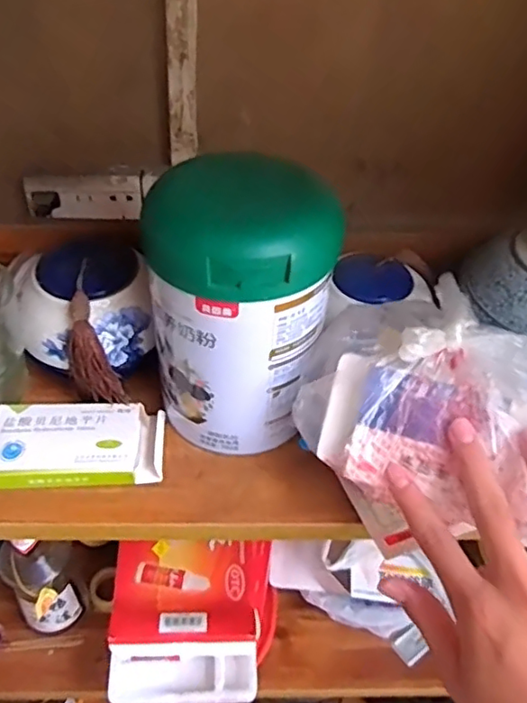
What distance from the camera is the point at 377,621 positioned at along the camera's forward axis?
670 millimetres

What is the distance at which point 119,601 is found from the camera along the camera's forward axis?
60.4 centimetres

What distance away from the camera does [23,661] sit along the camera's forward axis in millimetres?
652

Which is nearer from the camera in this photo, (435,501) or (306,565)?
(435,501)

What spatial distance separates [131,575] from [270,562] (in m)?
0.164

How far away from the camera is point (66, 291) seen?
444 mm

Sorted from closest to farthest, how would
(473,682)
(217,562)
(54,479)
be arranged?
(473,682)
(54,479)
(217,562)

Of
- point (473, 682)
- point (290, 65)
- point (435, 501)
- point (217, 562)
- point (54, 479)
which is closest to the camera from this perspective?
point (473, 682)

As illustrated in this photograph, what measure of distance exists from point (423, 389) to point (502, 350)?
0.184 feet

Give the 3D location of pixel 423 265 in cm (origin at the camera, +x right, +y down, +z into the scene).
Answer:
(13.5, -7.2, 50.5)

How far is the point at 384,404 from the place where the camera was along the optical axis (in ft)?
1.243

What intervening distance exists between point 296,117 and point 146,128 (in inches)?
5.85

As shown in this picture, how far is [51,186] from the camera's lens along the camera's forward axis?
0.598m

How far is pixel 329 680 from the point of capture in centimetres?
66.5

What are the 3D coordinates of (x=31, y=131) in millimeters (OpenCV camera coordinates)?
(-231, -218, 582)

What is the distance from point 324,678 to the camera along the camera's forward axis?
2.188 ft

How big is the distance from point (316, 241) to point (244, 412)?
0.138m

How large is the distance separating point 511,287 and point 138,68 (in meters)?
0.389

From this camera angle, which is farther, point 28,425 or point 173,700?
point 173,700

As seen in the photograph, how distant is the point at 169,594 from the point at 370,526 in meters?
0.286

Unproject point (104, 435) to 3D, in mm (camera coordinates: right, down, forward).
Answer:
(-120, 63, 441)

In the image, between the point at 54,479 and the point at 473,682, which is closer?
the point at 473,682

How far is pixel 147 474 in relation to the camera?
1.437 ft
